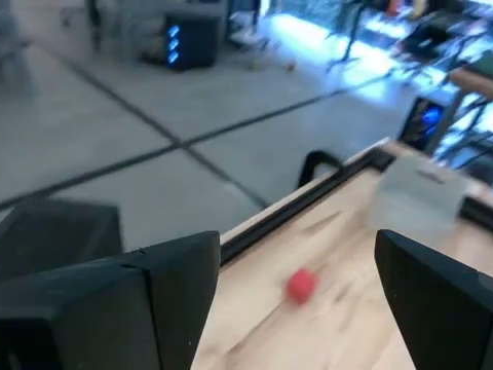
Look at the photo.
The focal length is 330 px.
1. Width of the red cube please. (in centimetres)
4.5 cm.
